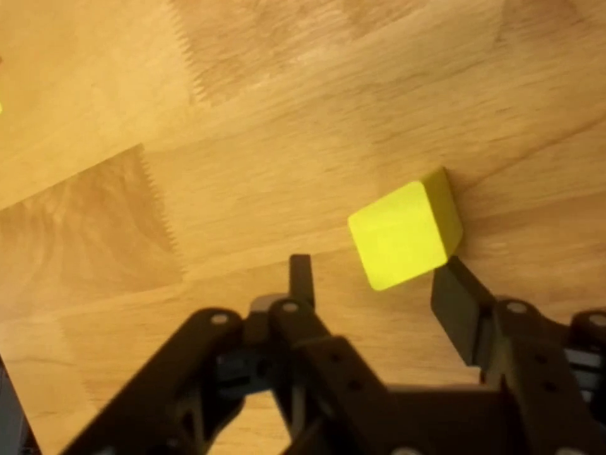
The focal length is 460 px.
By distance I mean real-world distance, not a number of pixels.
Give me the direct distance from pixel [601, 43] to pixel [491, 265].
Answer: about 7.9 cm
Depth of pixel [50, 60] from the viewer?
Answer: about 25.7 cm
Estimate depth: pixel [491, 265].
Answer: about 17.6 cm
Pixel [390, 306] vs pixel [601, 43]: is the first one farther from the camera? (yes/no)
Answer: yes
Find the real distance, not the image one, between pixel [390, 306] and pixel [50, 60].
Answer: about 22.7 cm
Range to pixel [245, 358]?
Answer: about 11.4 cm
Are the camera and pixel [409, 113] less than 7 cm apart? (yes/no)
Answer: no
